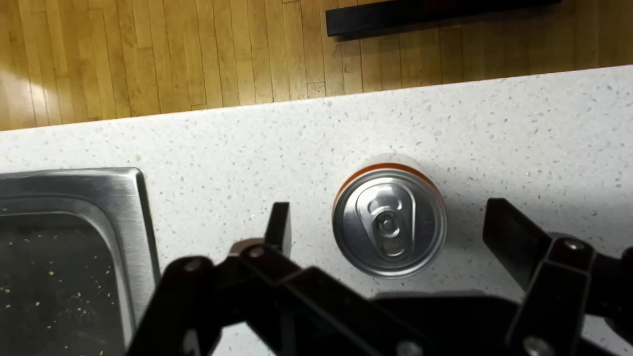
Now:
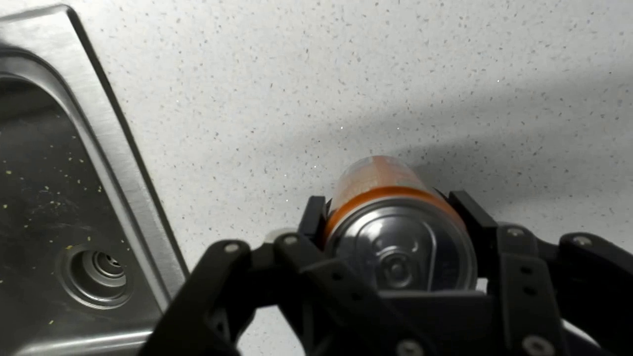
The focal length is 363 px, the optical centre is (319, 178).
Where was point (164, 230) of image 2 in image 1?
out of view
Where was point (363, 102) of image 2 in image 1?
hidden
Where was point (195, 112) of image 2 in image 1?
hidden
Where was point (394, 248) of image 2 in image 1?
moved
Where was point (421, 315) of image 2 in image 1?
on the gripper
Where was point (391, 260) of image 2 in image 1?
moved
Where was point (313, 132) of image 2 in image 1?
hidden
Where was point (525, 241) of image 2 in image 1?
on the gripper
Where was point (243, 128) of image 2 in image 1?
hidden
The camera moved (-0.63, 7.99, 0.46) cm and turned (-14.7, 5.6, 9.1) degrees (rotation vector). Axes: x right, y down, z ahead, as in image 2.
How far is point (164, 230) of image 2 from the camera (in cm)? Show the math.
In image 1: out of view, so can't triangulate
Depth by eye ≈ 34.2 cm
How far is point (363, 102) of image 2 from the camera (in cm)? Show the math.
In image 1: hidden, so can't triangulate
Depth by eye ≈ 29.2 cm
